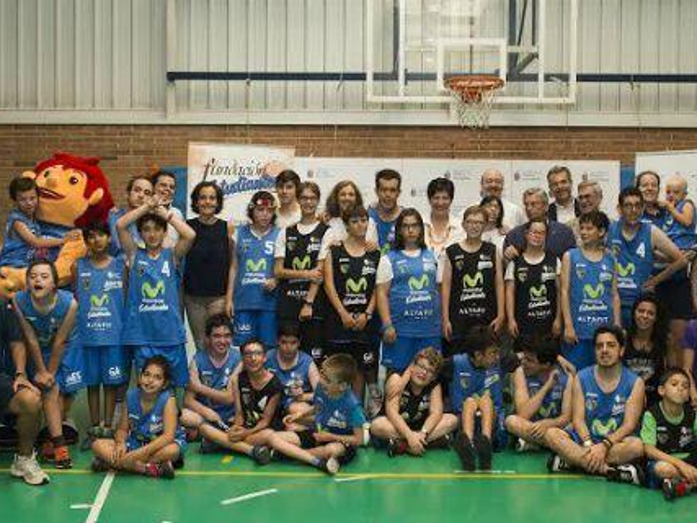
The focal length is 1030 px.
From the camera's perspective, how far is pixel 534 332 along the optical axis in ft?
23.3

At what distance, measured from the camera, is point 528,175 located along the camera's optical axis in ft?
36.1

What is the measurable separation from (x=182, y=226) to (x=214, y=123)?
444 centimetres

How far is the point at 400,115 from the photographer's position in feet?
36.5

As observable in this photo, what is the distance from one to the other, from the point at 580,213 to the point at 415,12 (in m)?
2.98

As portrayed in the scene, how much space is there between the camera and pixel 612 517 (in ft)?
17.7

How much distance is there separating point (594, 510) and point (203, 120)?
22.8ft

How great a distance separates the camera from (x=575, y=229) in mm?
7648

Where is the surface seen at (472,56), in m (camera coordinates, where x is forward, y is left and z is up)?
(10.75, -1.29, 2.13)

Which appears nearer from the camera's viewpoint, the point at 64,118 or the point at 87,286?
the point at 87,286

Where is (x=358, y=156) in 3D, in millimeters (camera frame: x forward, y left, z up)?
(11173, -106, 1137)

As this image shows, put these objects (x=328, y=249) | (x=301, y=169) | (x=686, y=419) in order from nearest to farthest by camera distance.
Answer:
(x=686, y=419) → (x=328, y=249) → (x=301, y=169)

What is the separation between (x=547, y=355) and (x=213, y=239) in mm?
2453

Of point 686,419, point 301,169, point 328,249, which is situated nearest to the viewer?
point 686,419

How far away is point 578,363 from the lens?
23.1ft

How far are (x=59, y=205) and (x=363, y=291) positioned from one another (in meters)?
2.45

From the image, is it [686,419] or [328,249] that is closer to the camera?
[686,419]

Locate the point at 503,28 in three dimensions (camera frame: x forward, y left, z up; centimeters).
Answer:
(1095, -165, 247)

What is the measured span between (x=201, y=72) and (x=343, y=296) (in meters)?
4.97

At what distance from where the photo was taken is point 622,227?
736cm

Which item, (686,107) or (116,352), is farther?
(686,107)

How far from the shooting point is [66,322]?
640 centimetres

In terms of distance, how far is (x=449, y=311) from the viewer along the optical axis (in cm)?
720
